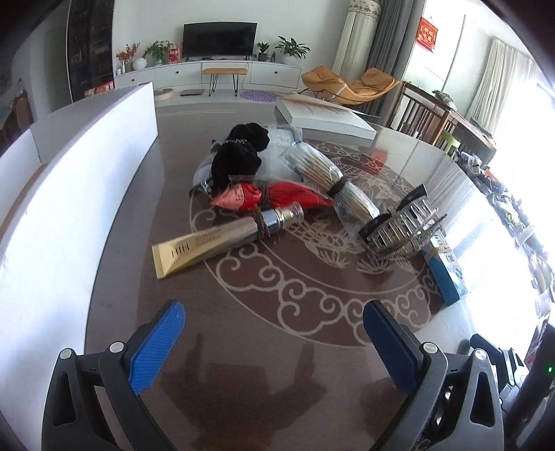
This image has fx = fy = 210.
**Compare the depth of the spot at [283, 410] and the spot at [271, 101]. Which is farther?**
the spot at [271, 101]

**Distance of the spot at [335, 137] from the lens? Give it in millimeters.**
376 millimeters

**Say the depth of the spot at [430, 278]. Give it in millimeters.**
203 millimeters

**Not the pixel distance, the real one: how far is the spot at [335, 137] from the spot at [349, 310]? Give it in millimeters.**
340 millimeters

